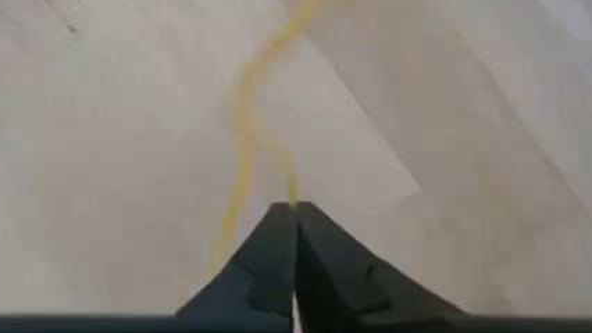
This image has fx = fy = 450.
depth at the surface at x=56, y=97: 0.166 m.
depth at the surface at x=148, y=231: 0.172 m.
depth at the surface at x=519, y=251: 0.185 m.
